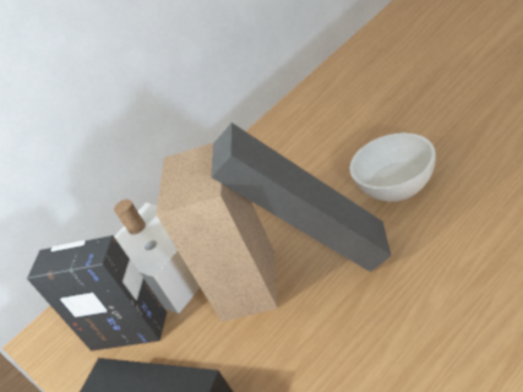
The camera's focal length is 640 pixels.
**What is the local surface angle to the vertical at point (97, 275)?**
Around 0°.

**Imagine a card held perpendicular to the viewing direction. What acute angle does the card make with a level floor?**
Around 53°.

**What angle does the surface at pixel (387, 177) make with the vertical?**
Around 90°.

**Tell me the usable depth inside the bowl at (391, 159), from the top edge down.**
Around 3.4cm.

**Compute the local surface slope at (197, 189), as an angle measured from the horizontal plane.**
Around 0°.

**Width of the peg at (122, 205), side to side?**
Around 2.5cm.

